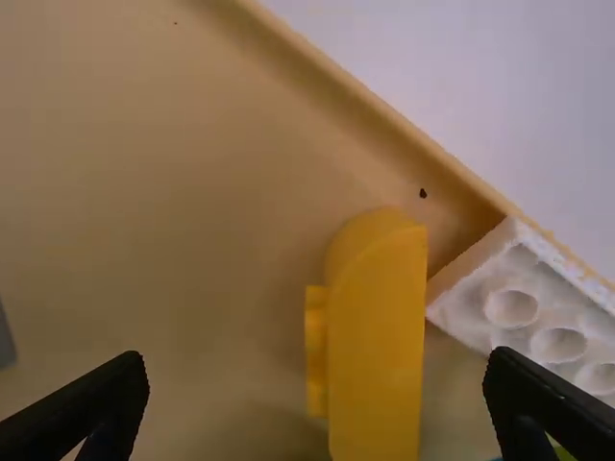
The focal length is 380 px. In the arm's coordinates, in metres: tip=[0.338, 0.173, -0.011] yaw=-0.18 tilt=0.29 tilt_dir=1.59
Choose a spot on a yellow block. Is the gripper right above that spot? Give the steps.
Yellow block: at (375, 347)
Going straight down, the gripper lands at: (317, 370)
Offset right in the picture ≈ 0.013 m
Offset up in the picture ≈ 0.014 m
Picture right, in the arm's axes = (cos(yaw), sin(yaw)) = (cos(-0.18), sin(-0.18)) = (0.984, -0.179)
Picture up, in the arm's axes = (-sin(yaw), cos(yaw)) = (0.179, 0.984)
Move = offset right × picture right + offset up × picture up = 0.013 × (0.984, -0.179) + 0.014 × (0.179, 0.984) = (0.015, 0.011) m
New position = tip + move = (0.338, 0.173) + (0.015, 0.011) = (0.353, 0.184) m
Length of the move = √(0.015² + 0.011²) = 0.019 m
Lined up (within 0.02 m)? 0.019 < 0.02, so yes
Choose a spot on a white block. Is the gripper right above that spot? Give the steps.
White block: at (519, 279)
Going straight down, the gripper lands at: (317, 370)
Offset right in the picture ≈ 0.049 m
Offset up in the picture ≈ 0.024 m
Picture right, in the arm's axes = (cos(yaw), sin(yaw)) = (cos(-0.18), sin(-0.18)) = (0.984, -0.179)
Picture up, in the arm's axes = (-sin(yaw), cos(yaw)) = (0.179, 0.984)
Move = offset right × picture right + offset up × picture up = 0.049 × (0.984, -0.179) + 0.024 × (0.179, 0.984) = (0.053, 0.015) m
New position = tip + move = (0.338, 0.173) + (0.053, 0.015) = (0.391, 0.188) m
Length of the move = √(0.053² + 0.015²) = 0.055 m
Lined up (within 0.02 m)? 0.055 ≥ 0.02, so no
